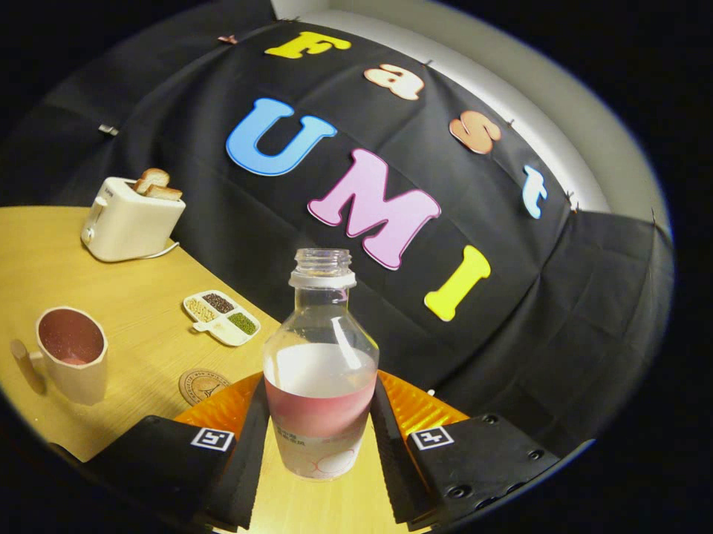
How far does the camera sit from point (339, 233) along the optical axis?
0.72 meters

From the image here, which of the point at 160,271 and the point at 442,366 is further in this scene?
the point at 442,366

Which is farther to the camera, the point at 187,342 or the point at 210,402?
the point at 187,342

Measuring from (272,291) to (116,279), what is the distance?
471 mm

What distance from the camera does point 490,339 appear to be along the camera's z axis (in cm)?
86.0

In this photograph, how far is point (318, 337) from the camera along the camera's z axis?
0.10 meters

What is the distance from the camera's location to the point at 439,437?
0.06 meters

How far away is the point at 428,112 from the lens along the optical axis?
71.7cm

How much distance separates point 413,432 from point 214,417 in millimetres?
86

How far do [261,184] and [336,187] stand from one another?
233 millimetres

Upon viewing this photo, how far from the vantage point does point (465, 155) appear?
758 millimetres

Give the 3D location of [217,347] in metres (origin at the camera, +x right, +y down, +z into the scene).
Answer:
(-0.235, 0.160, 0.349)

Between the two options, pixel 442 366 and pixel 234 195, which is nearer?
pixel 234 195

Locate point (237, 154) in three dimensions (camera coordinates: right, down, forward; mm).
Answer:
(-372, -431, 647)

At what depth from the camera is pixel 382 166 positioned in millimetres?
717

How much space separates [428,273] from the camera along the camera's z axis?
78.3 centimetres

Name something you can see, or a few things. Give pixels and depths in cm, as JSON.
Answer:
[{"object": "tabletop", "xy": [139, 297], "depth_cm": 32.1}, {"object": "coaster", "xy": [201, 386], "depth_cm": 24.4}, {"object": "uncapped bottle", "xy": [319, 371], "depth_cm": 9.6}]

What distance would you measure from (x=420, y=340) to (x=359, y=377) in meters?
0.78
